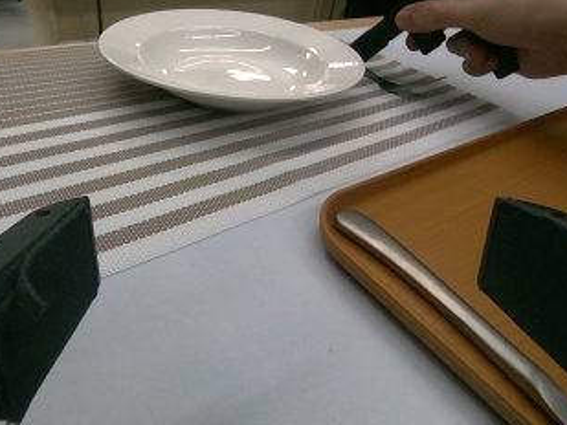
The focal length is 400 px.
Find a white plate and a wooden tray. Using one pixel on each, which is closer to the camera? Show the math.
White plate: at (244, 63), depth ≈ 37.5 cm
Wooden tray: at (555, 163), depth ≈ 29.2 cm
Comparison: 29.2 < 37.5
Closer to the camera: wooden tray
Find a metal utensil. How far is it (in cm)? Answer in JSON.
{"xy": [355, 224], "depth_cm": 20.3}
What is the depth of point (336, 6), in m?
2.007
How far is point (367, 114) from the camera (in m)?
0.333
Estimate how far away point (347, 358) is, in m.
0.155
